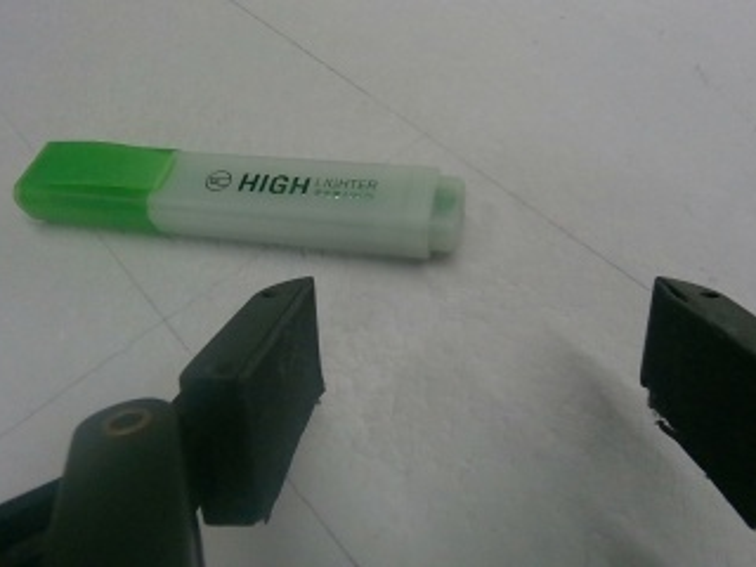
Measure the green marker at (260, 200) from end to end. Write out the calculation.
Physical size ≈ 12.2 cm
Edge pixels: (18, 182), (461, 215)
Apparent size = √((461 − 18)² + (215 − 182)²) = 444 px
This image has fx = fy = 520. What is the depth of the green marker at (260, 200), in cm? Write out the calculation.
Distance from the camera = focal length × physical size ÷ apparent size = 520 × 12.2 ÷ 444 = 14.3 cm
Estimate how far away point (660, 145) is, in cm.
16.2
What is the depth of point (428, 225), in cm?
12.9
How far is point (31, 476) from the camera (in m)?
0.113
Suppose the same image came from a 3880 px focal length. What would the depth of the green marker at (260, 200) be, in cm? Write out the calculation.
Distance from the camera = focal length × physical size ÷ apparent size = 3880 × 12.2 ÷ 444 = 106.6 cm
